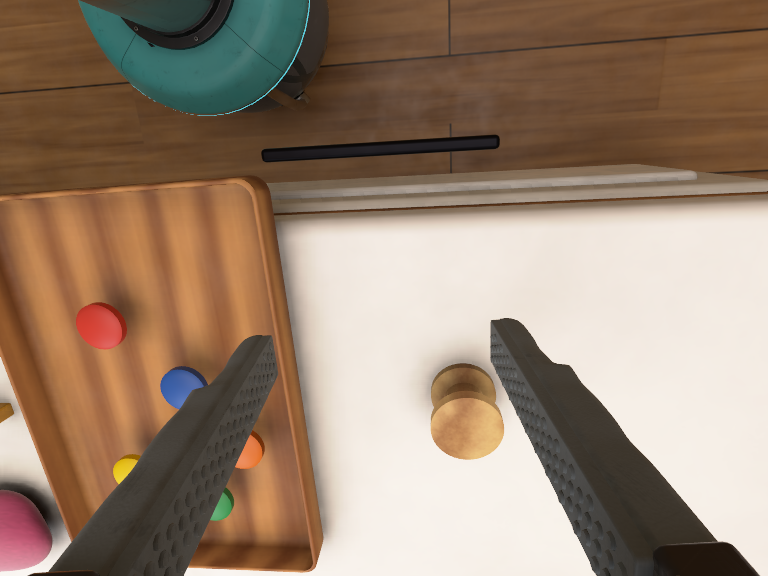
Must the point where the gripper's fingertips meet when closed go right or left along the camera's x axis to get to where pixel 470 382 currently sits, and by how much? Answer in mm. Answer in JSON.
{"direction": "right", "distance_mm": 74}

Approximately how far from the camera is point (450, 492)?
1.407ft

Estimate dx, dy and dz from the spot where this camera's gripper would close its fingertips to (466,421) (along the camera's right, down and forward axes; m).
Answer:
(0.063, 0.079, 0.170)

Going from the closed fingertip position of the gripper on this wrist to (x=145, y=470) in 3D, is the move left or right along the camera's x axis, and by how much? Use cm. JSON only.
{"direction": "left", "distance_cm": 5.1}

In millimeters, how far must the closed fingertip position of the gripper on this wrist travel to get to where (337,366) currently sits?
240

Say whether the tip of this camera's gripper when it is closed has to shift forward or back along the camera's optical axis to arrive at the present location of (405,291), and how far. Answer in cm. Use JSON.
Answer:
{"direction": "forward", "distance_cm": 20.2}

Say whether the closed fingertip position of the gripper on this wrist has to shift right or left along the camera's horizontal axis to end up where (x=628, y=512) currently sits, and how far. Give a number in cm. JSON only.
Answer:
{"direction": "right", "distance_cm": 4.3}

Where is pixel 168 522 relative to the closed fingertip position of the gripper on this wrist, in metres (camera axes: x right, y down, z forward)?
(-0.041, 0.023, -0.081)

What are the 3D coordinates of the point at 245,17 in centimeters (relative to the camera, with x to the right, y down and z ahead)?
(-19.7, -38.4, 62.8)

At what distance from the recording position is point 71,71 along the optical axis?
1066mm

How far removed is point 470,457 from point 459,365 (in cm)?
7.4

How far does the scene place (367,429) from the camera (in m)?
0.416

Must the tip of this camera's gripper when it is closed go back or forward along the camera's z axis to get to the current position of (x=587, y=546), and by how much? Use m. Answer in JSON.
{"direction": "back", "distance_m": 0.080}

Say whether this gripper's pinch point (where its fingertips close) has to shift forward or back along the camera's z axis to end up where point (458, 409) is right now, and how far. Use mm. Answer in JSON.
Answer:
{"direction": "forward", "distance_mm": 167}

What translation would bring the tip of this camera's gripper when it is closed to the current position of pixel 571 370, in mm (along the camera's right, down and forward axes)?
(53, 1, -44)

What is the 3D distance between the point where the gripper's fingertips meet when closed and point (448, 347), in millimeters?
223

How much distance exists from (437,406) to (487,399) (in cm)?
3.8

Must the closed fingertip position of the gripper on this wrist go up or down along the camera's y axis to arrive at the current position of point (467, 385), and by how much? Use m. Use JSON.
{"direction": "down", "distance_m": 0.059}

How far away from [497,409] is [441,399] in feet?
0.140

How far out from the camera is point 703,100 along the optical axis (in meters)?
0.944
